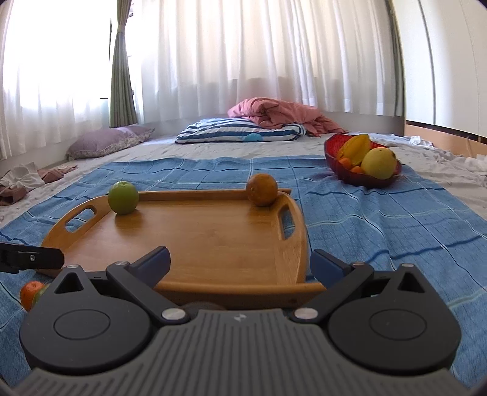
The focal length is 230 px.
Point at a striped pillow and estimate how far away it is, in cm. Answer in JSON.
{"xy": [240, 134], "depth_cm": 115.3}
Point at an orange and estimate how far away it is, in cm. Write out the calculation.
Pixel: (262, 193)
Edges: (245, 190), (278, 190)
Apparent span = 278 - 245 = 33 px
Real span ≈ 5.2 cm
Distance from the camera = focal length · real span / apparent span = 230 · 5.2 / 33 = 36.2 cm
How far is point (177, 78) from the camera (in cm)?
158.0
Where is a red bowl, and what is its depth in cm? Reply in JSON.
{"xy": [356, 178], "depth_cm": 46.1}
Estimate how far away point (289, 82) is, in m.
1.55
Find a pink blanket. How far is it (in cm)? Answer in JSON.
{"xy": [283, 117], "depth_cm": 114.2}
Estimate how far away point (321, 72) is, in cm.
146.5
